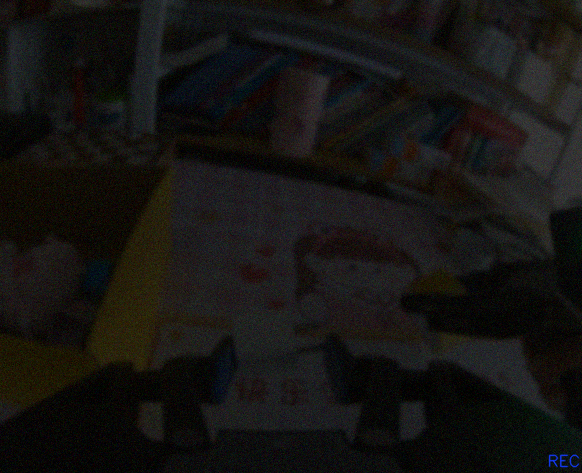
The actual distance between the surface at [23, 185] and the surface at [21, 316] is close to 17.4 centimeters.
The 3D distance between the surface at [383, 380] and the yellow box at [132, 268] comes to 17.4 centimeters.
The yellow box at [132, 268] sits 19.5 centimeters from the camera.
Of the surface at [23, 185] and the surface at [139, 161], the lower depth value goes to the surface at [23, 185].
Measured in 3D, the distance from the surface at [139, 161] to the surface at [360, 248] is 35.5 centimeters.
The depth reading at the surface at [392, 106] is 62.3 centimeters.
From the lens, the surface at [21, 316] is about 18.3 centimeters away.
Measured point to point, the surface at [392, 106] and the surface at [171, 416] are 68.7 centimeters apart.
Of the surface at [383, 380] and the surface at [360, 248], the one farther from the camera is the surface at [360, 248].
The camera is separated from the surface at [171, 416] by 6.2 centimeters.
